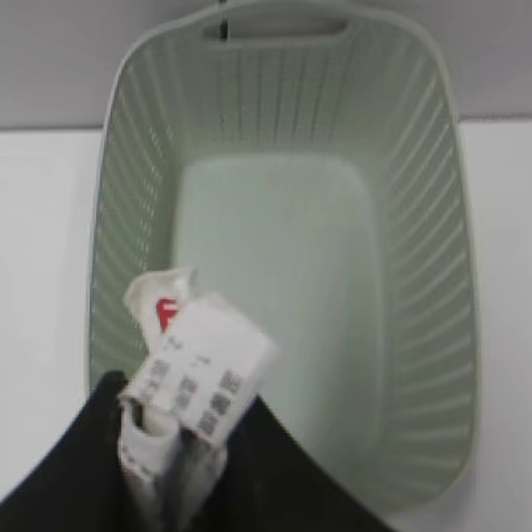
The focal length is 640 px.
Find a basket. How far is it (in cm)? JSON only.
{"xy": [284, 156], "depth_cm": 36.2}
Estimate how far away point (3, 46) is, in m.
0.309
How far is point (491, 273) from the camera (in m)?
0.332
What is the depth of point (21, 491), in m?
0.080
